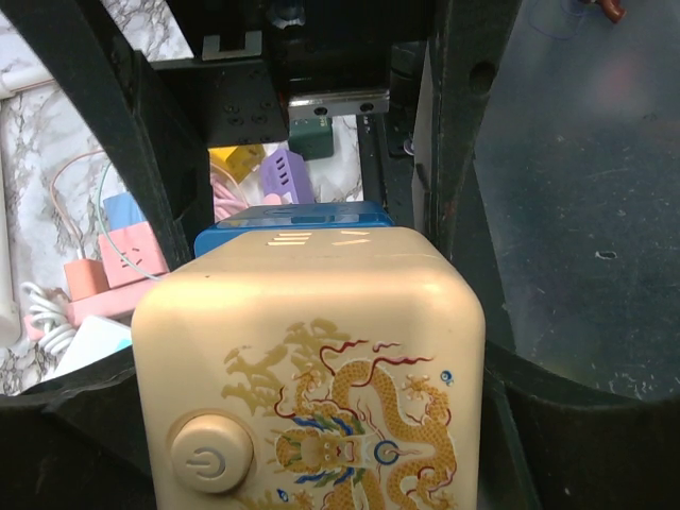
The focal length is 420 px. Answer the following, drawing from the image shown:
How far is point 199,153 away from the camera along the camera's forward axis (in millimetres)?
172

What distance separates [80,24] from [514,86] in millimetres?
613

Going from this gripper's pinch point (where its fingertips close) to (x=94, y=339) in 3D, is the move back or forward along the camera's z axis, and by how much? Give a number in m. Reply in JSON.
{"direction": "forward", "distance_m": 0.258}

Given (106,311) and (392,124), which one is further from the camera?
(392,124)

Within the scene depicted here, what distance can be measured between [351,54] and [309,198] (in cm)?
34.0

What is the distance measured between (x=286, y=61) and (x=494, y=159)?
456 millimetres

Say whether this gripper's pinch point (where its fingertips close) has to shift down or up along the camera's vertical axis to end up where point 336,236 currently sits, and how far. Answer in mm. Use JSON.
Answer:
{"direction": "up", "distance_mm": 24}

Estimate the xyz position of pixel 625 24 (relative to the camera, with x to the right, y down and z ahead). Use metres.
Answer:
(0.434, -0.361, 0.632)

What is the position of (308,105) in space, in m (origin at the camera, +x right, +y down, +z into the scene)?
(-0.014, -0.064, 0.173)

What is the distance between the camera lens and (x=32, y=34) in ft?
0.352

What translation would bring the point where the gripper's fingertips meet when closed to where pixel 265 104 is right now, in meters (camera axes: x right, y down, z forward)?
(-0.024, -0.079, 0.011)

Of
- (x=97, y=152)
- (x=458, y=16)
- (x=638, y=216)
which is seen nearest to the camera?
(x=458, y=16)

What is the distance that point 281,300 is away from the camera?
0.062 m

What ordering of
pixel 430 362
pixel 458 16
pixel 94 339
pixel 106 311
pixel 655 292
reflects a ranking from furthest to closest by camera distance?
pixel 655 292 > pixel 106 311 > pixel 94 339 > pixel 458 16 > pixel 430 362

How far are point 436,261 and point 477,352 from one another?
0.055 feet

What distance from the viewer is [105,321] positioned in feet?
1.361

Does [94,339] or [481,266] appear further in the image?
[481,266]

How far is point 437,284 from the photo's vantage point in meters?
0.062

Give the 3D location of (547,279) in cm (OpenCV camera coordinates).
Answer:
(24.3, 2.4, 49.1)

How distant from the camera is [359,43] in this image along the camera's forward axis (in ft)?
0.454

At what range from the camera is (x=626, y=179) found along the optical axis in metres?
0.539

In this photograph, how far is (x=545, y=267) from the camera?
1.633ft

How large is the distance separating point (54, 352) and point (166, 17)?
537 millimetres

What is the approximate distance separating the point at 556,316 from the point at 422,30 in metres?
0.430

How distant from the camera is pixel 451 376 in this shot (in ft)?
0.199

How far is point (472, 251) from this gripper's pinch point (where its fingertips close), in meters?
0.393
